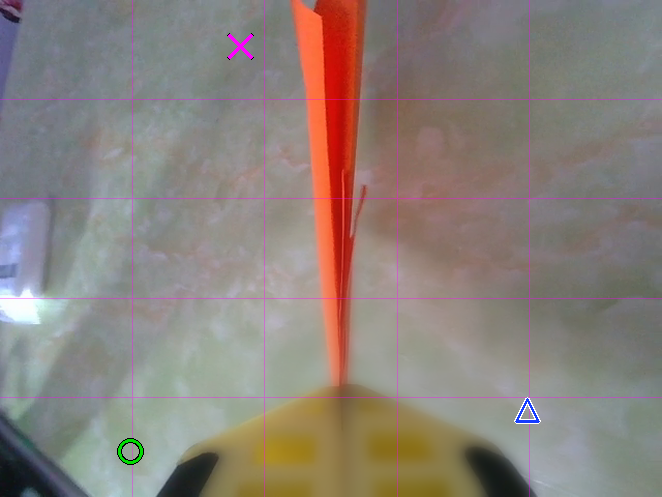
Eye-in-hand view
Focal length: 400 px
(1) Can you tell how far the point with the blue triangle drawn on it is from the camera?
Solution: roughly 160 mm
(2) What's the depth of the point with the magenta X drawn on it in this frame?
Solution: roughly 283 mm
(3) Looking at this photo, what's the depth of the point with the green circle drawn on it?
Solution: roughly 288 mm
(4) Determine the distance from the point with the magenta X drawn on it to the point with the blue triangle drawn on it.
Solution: roughly 281 mm
